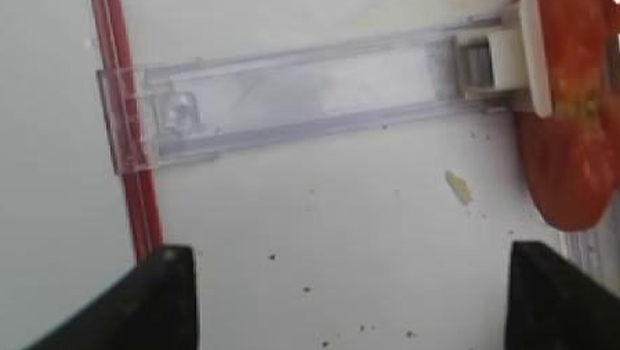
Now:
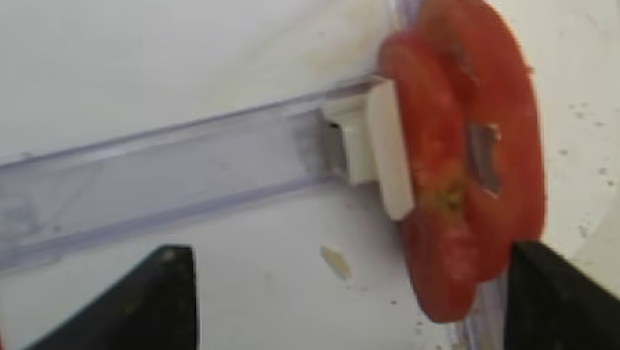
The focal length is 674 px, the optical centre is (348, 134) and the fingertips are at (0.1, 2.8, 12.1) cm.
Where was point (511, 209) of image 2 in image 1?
out of view
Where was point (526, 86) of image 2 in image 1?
out of view
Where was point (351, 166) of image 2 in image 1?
[495, 73]
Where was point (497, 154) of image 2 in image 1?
out of view
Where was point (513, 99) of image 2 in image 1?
out of view
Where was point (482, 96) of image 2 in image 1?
out of view
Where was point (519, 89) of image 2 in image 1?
out of view
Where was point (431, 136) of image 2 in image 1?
[576, 41]
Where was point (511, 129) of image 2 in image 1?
out of view
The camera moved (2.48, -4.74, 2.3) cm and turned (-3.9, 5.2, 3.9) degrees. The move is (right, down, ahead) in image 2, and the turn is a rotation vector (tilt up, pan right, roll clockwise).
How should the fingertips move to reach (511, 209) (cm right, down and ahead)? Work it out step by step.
Same point in image 1: out of view, so can't triangulate
Depth ~ 18.6 cm
Right of the camera = (x - centre x) * depth / focal length = (511 - 348) * 18.6 / 674 = 4.5 cm
Down from the camera = (y - centre y) * depth / focal length = (209 - 134) * 18.6 / 674 = 2.1 cm
Offset = (right, down, depth) - fingertips = (4.5, 2.1, 18.6) - (0.1, 2.8, 12.1) = (4.4, -0.7, 6.5) cm
Between the fingers? no
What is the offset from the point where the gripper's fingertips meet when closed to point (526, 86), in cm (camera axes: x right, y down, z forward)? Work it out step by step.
Same point in image 1: out of view, so can't triangulate
Depth ~ 18.1 cm
Right of the camera = (x - centre x) * depth / focal length = (526 - 348) * 18.1 / 674 = 4.8 cm
Down from the camera = (y - centre y) * depth / focal length = (86 - 134) * 18.1 / 674 = -1.3 cm
Offset = (right, down, depth) - fingertips = (4.8, -1.3, 18.1) - (0.1, 2.8, 12.1) = (4.7, -4.1, 6.0) cm
Between the fingers? no
